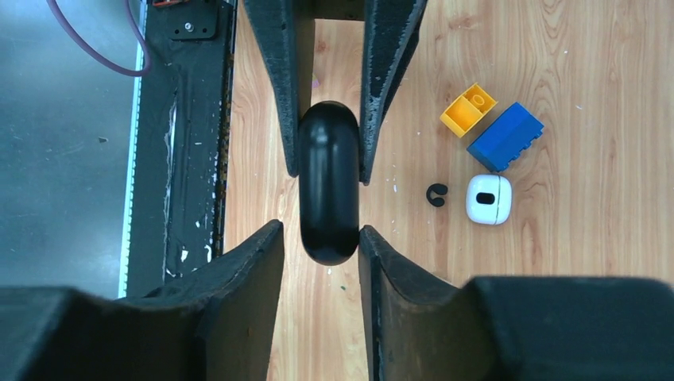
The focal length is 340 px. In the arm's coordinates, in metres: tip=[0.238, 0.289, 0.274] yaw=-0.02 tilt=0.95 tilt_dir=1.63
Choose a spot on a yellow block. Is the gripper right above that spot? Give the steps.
Yellow block: pixel (471, 106)
Where the gripper would land: (320, 229)
Offset right in the picture ≈ 0.122 m
Offset up in the picture ≈ 0.113 m
Picture right, in the arm's axes = (cos(yaw), sin(yaw)) = (cos(-0.02), sin(-0.02)) = (1.000, -0.020)
Picture up, in the arm's axes = (-sin(yaw), cos(yaw)) = (0.020, 1.000)
Move = offset right · picture right + offset up · picture up = 0.122 · (1.000, -0.020) + 0.113 · (0.020, 1.000) = (0.124, 0.111) m
Goal = tip + move = (0.238, 0.289) + (0.124, 0.111) = (0.362, 0.400) m
Distance to move = √(0.124² + 0.111²) = 0.166 m
Lined up (within 0.02 m)? 0.166 ≥ 0.02, so no
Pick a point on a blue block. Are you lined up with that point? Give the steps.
Blue block: pixel (506, 138)
Where the gripper would land: (320, 229)
Offset right in the picture ≈ 0.160 m
Offset up in the picture ≈ 0.083 m
Picture right, in the arm's axes = (cos(yaw), sin(yaw)) = (cos(-0.02), sin(-0.02)) = (1.000, -0.020)
Picture up, in the arm's axes = (-sin(yaw), cos(yaw)) = (0.020, 1.000)
Move = offset right · picture right + offset up · picture up = 0.160 · (1.000, -0.020) + 0.083 · (0.020, 1.000) = (0.162, 0.080) m
Goal = tip + move = (0.238, 0.289) + (0.162, 0.080) = (0.400, 0.369) m
Distance to move = √(0.162² + 0.080²) = 0.181 m
Lined up (within 0.02 m)? 0.181 ≥ 0.02, so no
